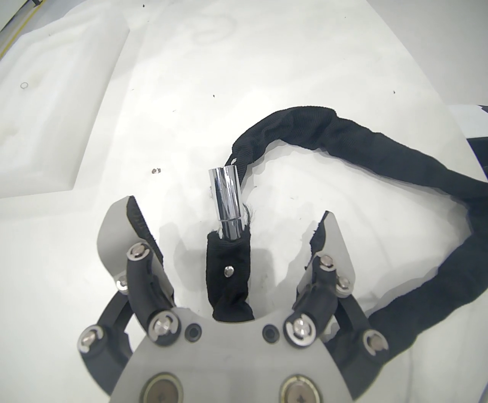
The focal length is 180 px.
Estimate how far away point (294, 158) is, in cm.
15.8
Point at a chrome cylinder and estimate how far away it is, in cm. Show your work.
Position in the image: (226, 188)
Endpoints: (222, 166), (234, 240)
Span in the image = sqrt((234 - 222)^2 + (240 - 166)^2) = 75 px
True span: about 4.7 cm
Distance from the camera = focal length * true span / span in the image = 180 * 4.7 / 75 = 11.3 cm
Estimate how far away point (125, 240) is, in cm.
8.7
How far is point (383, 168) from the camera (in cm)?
13.3
